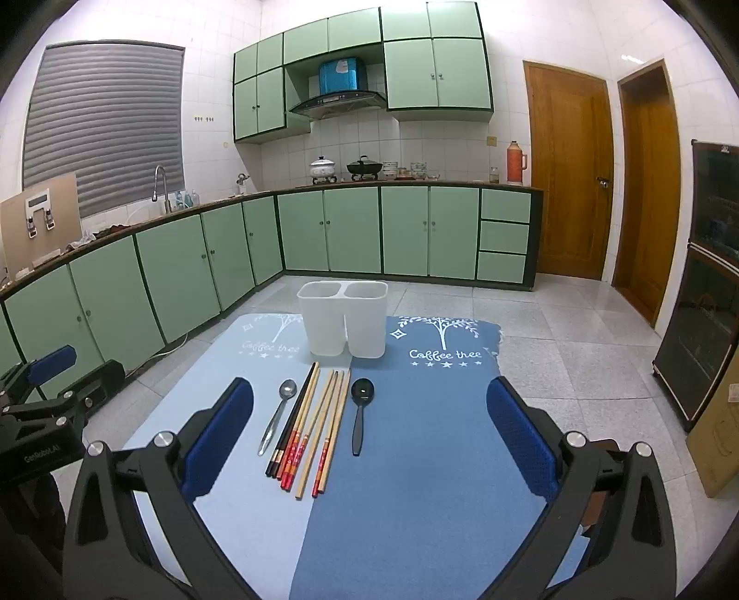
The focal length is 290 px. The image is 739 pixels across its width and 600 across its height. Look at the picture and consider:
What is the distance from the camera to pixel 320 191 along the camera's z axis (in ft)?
6.96

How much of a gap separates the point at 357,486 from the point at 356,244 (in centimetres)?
207.1

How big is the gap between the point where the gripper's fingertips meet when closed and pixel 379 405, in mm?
291

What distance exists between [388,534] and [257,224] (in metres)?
2.27

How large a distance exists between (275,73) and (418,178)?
1670mm

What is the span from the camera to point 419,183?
187.6cm

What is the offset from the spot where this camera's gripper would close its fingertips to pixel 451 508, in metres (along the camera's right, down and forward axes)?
(0.086, 0.187, 0.107)

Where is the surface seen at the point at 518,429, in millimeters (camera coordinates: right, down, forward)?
(52, 44, 81)

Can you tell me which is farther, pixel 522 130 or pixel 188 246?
pixel 522 130

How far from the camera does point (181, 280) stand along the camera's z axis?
143.4cm

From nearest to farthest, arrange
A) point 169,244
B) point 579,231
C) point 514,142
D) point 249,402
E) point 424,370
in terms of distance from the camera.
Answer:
point 249,402 < point 424,370 < point 169,244 < point 514,142 < point 579,231

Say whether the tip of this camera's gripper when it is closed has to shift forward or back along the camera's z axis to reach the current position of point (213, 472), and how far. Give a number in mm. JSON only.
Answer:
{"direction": "back", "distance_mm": 59}

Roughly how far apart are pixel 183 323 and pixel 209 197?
1.27m

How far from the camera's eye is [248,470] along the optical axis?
0.28 metres

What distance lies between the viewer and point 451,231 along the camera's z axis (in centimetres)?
195.5

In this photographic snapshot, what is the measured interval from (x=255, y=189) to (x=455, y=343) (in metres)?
2.87

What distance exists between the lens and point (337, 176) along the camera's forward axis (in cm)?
253.1

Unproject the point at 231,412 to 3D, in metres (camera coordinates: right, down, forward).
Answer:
(-0.051, 0.041, 0.090)

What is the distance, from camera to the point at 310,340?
1.675ft

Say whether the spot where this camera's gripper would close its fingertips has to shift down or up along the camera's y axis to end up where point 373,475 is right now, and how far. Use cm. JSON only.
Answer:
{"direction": "down", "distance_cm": 16.7}

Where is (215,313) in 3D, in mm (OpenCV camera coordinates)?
(-1049, 81, 1719)

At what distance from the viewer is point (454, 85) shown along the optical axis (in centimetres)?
154.3

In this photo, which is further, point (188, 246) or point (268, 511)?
point (188, 246)

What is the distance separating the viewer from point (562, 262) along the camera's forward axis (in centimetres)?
223.7

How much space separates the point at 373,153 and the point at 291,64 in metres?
1.19

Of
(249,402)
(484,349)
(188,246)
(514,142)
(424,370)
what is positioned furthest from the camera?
(514,142)
